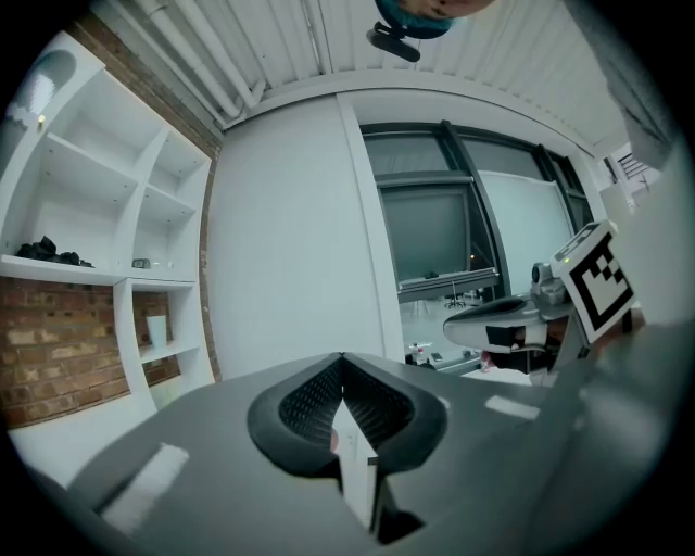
The spot at (418, 194) or the spot at (359, 139), which one's closer?
A. the spot at (359, 139)
B. the spot at (418, 194)
A.
Compared to the plain white wall located at (283, 239), how much farther from the lens is the spot at (378, 139)?
A. 8.6 inches
B. 16.0 inches
B.
How much is the distance from the spot at (313, 219) to the plain white wall located at (283, 239)?
A. 7.8 inches
B. 14.7 inches
A.
From where this photo was taken, how far away is the spot at (250, 319)?
A. 17.8 inches
B. 5.0 inches
C. 9.4 inches
D. 33.8 inches
D.
Depth of the spot at (263, 252) from the viewer?
A. 34.7 inches
B. 59.1 inches
C. 171.6 inches
D. 100.7 inches
A.
How far apart, point to point, are the spot at (263, 252) and the spot at (418, 194)?
A. 46.6 inches
B. 427.3 inches
C. 204.2 inches
D. 97.5 inches
A.
How far is the spot at (215, 320) from the spot at (359, 139)?
A. 5.6 inches
B. 59.4 inches
C. 27.1 inches
D. 12.3 inches
B.
